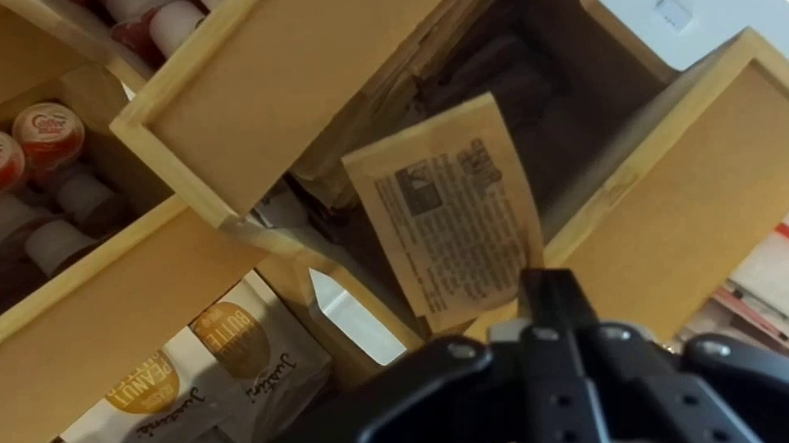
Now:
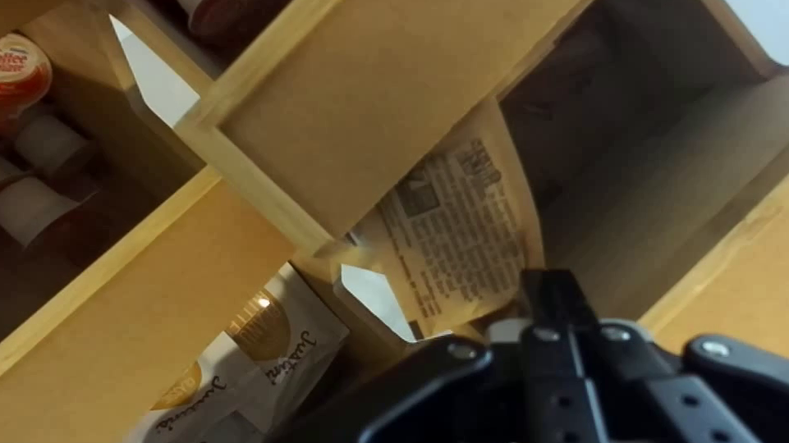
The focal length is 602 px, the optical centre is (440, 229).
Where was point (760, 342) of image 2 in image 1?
[641, 308]
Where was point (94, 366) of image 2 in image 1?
[66, 349]
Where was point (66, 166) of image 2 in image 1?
[95, 214]
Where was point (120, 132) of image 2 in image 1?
[138, 182]
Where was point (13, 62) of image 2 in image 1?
[54, 126]
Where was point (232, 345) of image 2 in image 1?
[212, 361]
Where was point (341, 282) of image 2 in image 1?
[318, 306]
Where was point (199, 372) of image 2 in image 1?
[177, 380]
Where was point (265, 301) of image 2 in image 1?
[245, 321]
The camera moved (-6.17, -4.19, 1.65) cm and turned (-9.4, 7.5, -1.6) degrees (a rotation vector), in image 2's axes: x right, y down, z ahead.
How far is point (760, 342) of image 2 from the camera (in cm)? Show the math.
In image 1: (641, 308)
Lens distortion: small
Without the rotation = (641, 308) rotated by (9.4, -7.5, 1.6) degrees = (554, 212)
Shift in x = 554 − 760 = -206 px
Pixels from centre = 554 − 440 = 114 px
Depth = (focal length × move right − pixels from centre × move ahead) ÷ shift = (602 × (-6.17) − 114 × 1.65) ÷ (-206) = (-3714.34 − 188.1) ÷ (-206) = -3902.44 ÷ (-206) = 18.9 cm
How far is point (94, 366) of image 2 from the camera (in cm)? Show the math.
In image 1: (66, 349)
Lens distortion: small
Without the rotation = (66, 349) rotated by (9.4, -7.5, 1.6) degrees = (-47, 243)
Shift in x = -47 − 94 = -141 px
Pixels from centre = -47 − 440 = -487 px
Depth = (focal length × move right − pixels from centre × move ahead) ÷ shift = (602 × (-6.17) − (-487) × 1.65) ÷ (-141) = (-3714.34 − (-803.55)) ÷ (-141) = -2910.79 ÷ (-141) = 20.6 cm
